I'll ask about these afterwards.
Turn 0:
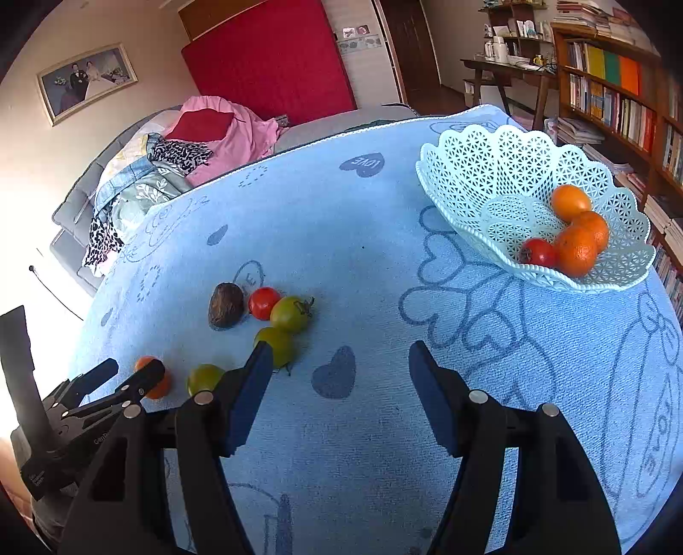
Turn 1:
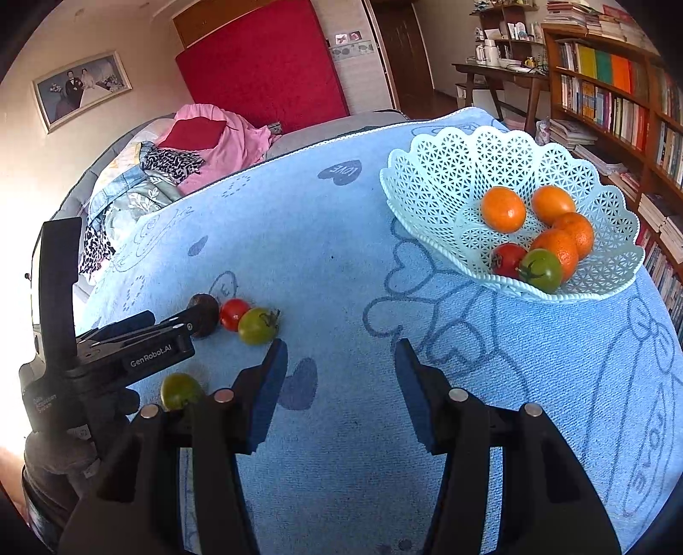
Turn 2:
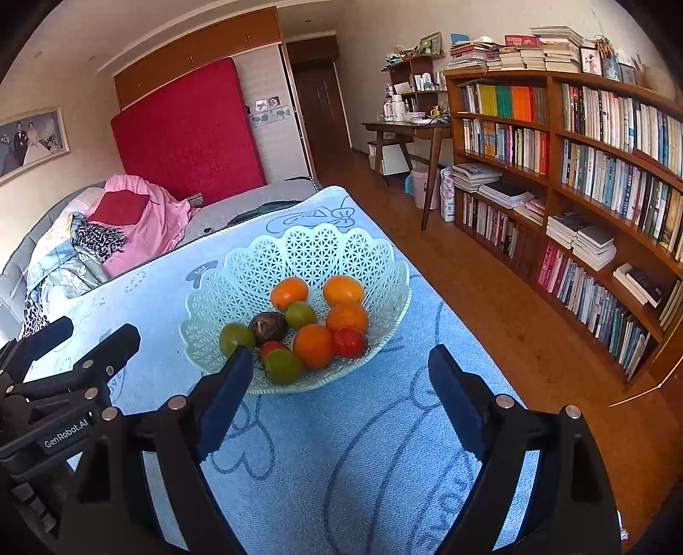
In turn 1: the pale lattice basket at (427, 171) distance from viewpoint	217 millimeters
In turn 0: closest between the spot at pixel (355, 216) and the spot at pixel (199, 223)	the spot at pixel (355, 216)
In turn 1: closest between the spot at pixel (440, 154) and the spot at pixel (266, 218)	the spot at pixel (440, 154)
